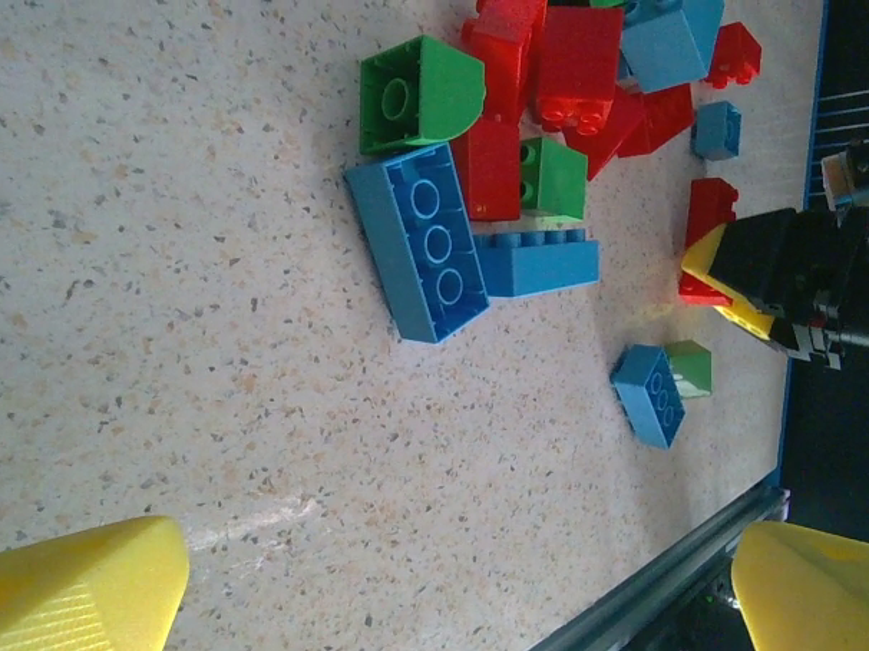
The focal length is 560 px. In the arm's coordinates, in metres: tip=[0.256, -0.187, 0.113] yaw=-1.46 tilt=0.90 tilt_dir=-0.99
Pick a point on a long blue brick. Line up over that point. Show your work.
Long blue brick: at (419, 241)
Spot straight below the gripper: (198, 434)
Offset right in the picture ≈ 0.068 m
Offset up in the picture ≈ 0.057 m
Picture right, in the arm's axes = (cos(yaw), sin(yaw)) = (cos(-1.46), sin(-1.46)) = (0.111, -0.994)
Picture up, in the arm's axes = (-sin(yaw), cos(yaw)) = (0.994, 0.111)
Move = offset right * picture right + offset up * picture up = 0.068 * (0.111, -0.994) + 0.057 * (0.994, 0.111) = (0.064, -0.061) m
Target = tip + move = (0.256, -0.187) + (0.064, -0.061) = (0.320, -0.248) m
Length of the move = sqrt(0.064^2 + (-0.061)^2) = 0.088 m
Lined up already (within 0.02 m)? 0.088 >= 0.02, so no
